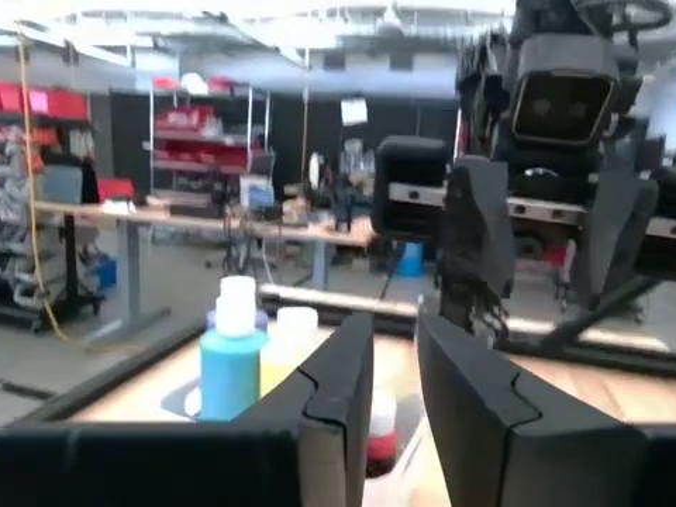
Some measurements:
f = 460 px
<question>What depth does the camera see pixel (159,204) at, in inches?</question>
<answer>98.1 in</answer>
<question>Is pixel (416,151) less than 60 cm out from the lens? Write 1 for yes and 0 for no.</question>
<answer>1</answer>
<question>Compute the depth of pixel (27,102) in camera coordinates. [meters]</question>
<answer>2.437 m</answer>
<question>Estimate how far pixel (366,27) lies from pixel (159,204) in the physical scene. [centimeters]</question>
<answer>333.8 cm</answer>
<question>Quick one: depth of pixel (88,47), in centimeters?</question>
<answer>499.7 cm</answer>
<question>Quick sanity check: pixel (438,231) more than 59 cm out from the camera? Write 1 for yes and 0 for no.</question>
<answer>0</answer>
